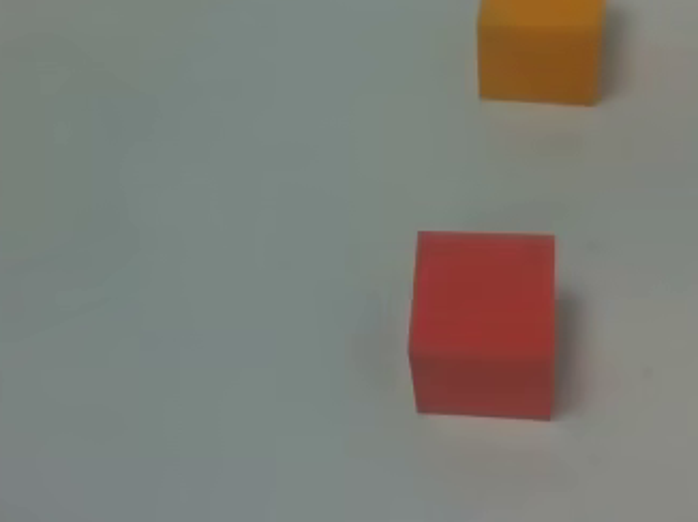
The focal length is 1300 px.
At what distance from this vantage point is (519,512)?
0.38 metres

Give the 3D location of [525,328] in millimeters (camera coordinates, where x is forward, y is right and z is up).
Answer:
(366, 49, -19)

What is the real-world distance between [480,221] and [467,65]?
70mm

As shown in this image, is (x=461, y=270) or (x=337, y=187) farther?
(x=337, y=187)

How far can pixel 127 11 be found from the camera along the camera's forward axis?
0.51 meters

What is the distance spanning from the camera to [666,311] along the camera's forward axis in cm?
40.9

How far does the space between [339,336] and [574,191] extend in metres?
0.10

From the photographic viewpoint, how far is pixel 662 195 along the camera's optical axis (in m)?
0.43

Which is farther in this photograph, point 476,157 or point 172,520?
point 476,157

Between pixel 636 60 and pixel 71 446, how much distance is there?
237 mm

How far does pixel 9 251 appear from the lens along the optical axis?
446 mm

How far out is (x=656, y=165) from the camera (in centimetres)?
44.2

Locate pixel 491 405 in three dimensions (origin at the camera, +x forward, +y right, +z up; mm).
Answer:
(386, 41, -42)

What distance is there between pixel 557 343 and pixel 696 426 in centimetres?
4.7

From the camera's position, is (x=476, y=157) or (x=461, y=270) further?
(x=476, y=157)

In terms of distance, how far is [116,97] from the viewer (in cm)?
48.3

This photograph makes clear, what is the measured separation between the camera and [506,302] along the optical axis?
14.62 inches

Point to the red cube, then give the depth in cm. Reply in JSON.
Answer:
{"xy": [484, 321], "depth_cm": 36.9}
